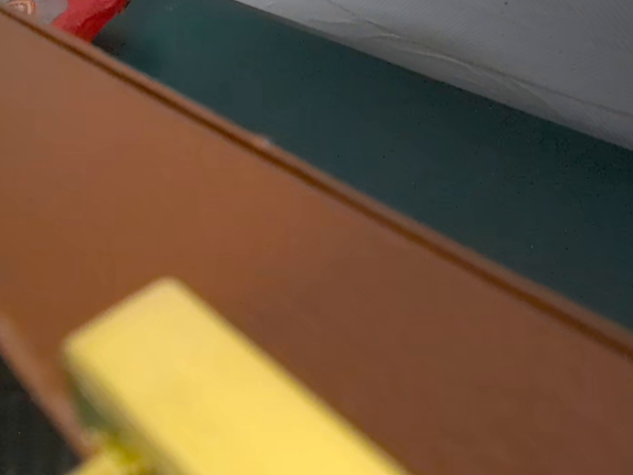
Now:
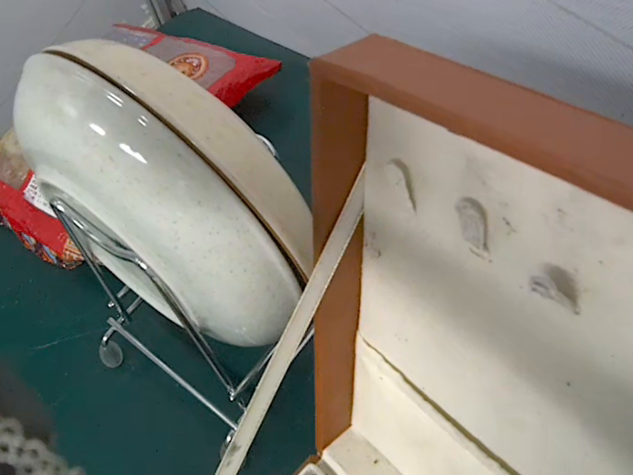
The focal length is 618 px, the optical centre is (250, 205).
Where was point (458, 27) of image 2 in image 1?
out of view
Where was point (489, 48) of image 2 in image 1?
out of view
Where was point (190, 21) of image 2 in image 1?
out of view
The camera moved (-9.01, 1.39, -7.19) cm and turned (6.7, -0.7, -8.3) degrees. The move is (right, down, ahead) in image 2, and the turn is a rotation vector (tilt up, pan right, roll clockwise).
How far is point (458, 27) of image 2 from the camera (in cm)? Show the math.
Match in image 1: out of view, so can't triangulate
Depth ≈ 42.5 cm
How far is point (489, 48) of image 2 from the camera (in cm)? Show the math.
Match in image 1: out of view, so can't triangulate
Depth ≈ 41.6 cm
